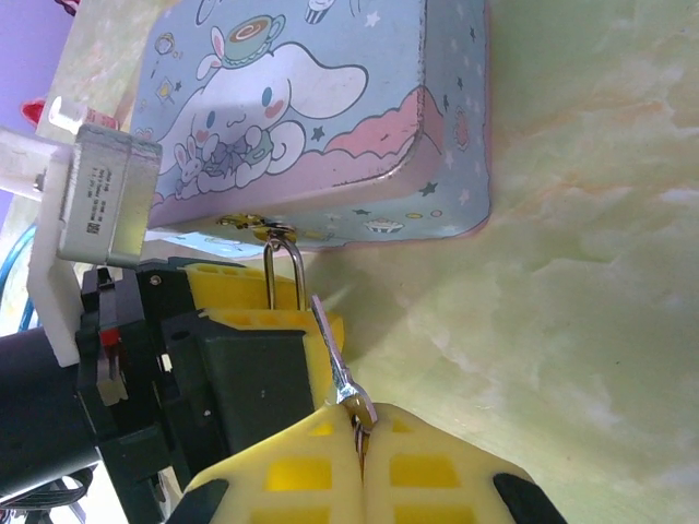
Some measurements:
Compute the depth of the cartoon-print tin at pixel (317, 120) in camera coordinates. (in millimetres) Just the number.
147
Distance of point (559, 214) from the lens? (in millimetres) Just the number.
166
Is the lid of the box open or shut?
Shut
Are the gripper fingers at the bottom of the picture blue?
No, those gripper fingers are yellow.
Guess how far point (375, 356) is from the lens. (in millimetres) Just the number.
199
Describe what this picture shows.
Two robot grippers with yellow fingers are at work beside a pastel box printed with a white long-eared cartoon character, with one gripper holding a small metal object near the metal loop at the box's clasp, on a marbled green and cream surface.
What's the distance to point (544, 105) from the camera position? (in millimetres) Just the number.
178
